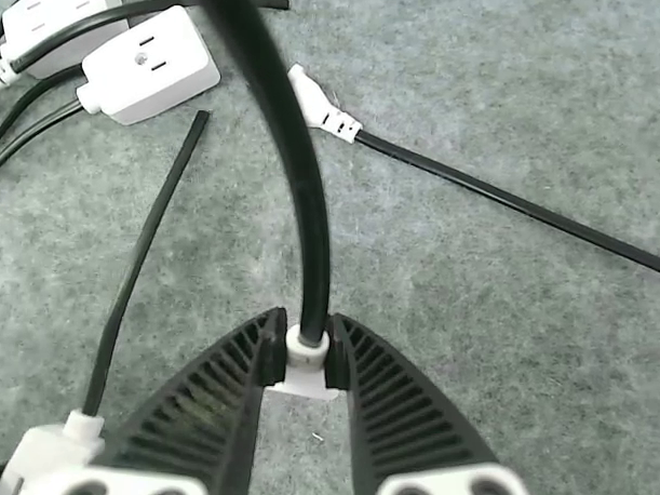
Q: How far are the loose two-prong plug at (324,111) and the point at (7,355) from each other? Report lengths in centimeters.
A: Around 16.7 cm.
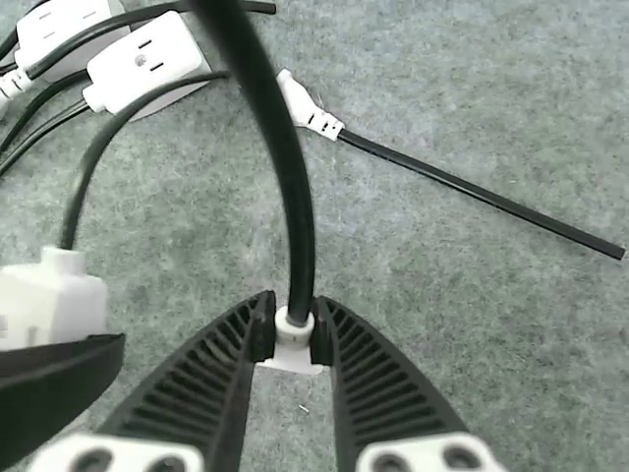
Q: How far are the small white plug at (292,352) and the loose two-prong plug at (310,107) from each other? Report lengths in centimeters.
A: Around 12.8 cm.
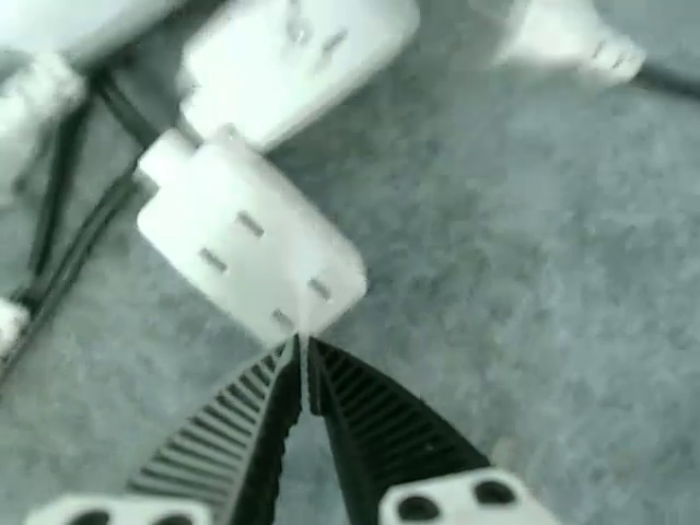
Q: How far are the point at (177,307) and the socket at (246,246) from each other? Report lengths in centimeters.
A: Around 2.6 cm.
